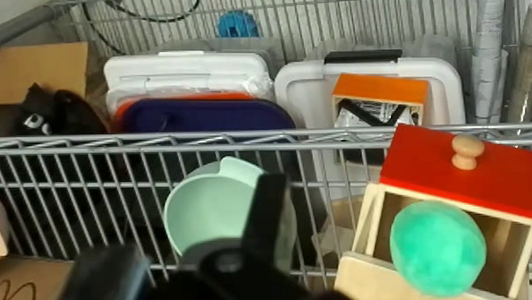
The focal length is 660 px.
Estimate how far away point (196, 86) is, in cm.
104.2
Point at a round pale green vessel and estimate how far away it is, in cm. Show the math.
Position in the image: (435, 232)
Edge pixels: (400, 211), (472, 283)
Apparent span = √((472 - 400)² + (283 - 211)²) = 102 px
Actual span ≈ 6.7 cm
Distance = focal length × actual span / apparent span = 660 × 6.7 / 102 = 43.4 cm
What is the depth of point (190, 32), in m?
1.34
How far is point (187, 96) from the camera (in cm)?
104.1
